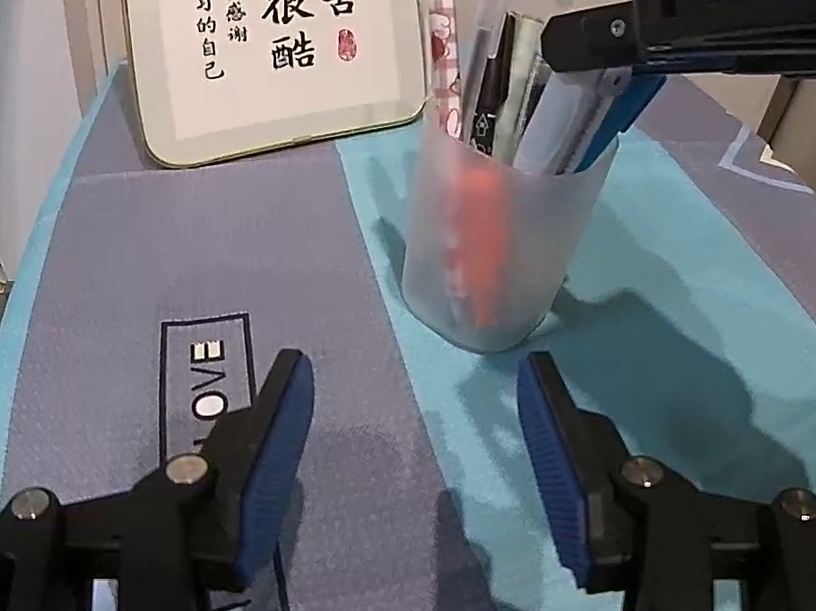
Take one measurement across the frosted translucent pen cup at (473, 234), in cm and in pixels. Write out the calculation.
Actual span: about 6.7 cm
Edge pixels: (408, 225), (574, 250)
Apparent span = sqrt((574 - 408)^2 + (250 - 225)^2) = 168 px
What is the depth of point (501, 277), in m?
0.207
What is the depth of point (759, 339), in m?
0.258
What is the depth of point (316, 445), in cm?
18.8
